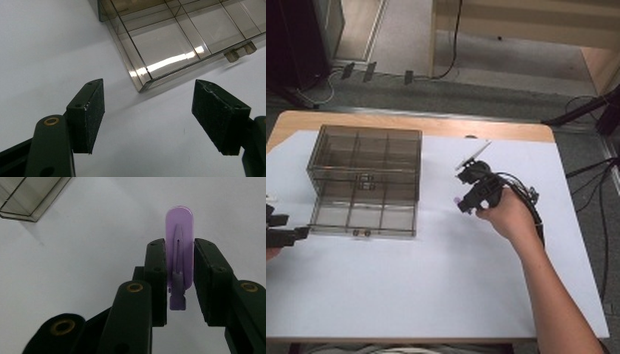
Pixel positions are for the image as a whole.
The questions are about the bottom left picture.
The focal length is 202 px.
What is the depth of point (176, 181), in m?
0.149
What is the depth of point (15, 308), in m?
0.161
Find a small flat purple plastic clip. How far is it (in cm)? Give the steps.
Location: (180, 239)
Endpoints: (179, 206), (179, 309)
Size in the image = 309 - 206 = 103 px
Actual size ≈ 4.5 cm
Distance from the camera = focal length × actual size / size in the image = 202 × 4.5 / 103 = 8.8 cm
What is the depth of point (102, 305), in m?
0.154
